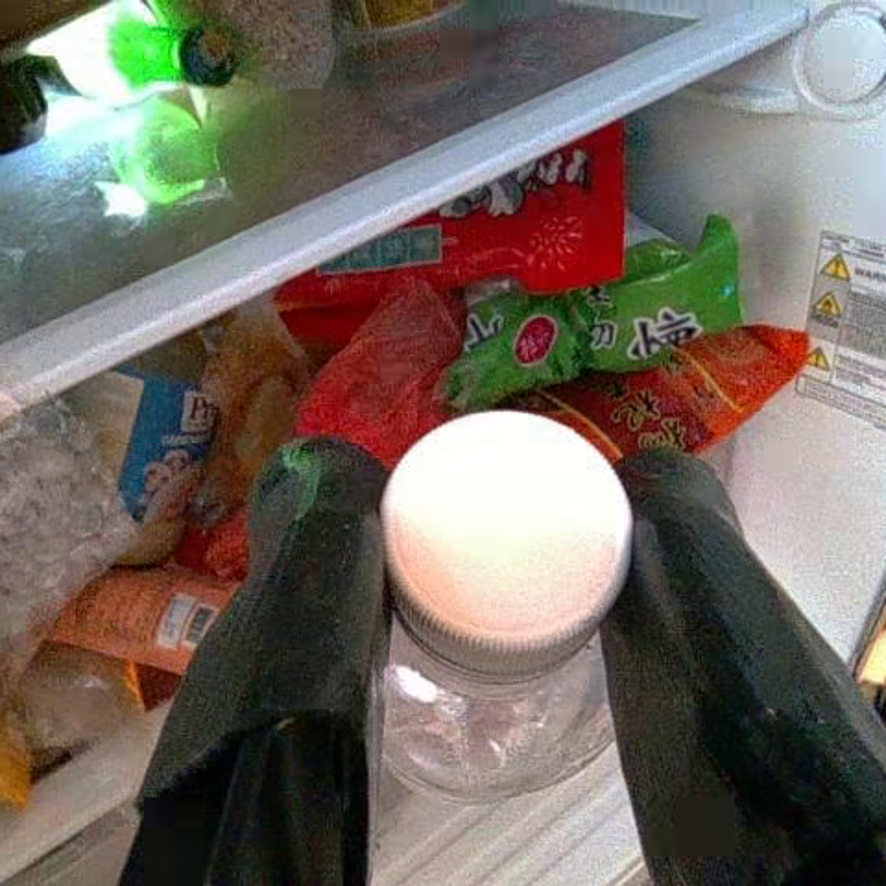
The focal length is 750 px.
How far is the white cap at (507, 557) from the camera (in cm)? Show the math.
Physical size ≈ 3.0 cm
Opposite edges: (507, 412), (507, 674)
Size in the image = 674 - 412 = 262 px
Depth = focal length * physical size / size in the image = 750 * 3.0 / 262 = 8.6 cm
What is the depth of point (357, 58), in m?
0.422
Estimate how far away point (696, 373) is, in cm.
43.2
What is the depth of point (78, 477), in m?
0.218
